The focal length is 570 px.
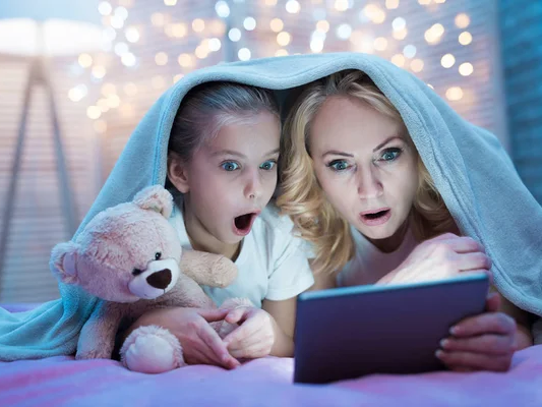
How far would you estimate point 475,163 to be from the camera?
1.29 m

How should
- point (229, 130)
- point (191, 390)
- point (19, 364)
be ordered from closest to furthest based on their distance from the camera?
point (191, 390) < point (19, 364) < point (229, 130)

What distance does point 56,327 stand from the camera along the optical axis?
1106mm

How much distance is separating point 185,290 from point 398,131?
57cm

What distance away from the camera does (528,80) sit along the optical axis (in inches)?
109

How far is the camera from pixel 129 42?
2.85 metres

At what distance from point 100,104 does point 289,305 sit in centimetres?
197

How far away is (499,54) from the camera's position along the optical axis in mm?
2911

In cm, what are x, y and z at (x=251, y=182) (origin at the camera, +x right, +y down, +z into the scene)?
(-4, -4, 117)

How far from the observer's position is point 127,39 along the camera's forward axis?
2843mm

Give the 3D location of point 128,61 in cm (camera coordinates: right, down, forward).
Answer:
(-72, -71, 286)

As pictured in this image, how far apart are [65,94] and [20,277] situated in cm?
93

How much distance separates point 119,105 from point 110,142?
0.65 ft

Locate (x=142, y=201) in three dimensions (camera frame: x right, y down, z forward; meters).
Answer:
(-0.23, 0.00, 1.03)

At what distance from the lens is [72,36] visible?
2336 mm

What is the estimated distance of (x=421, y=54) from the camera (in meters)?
2.97

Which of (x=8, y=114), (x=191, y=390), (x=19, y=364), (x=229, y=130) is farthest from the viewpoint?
(x=8, y=114)

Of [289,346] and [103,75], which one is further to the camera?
[103,75]

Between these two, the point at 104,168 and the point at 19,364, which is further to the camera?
the point at 104,168

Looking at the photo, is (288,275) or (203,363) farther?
(288,275)

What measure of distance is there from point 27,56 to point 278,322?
73.2 inches

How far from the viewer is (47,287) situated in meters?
2.78

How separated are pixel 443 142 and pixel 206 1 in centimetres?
196
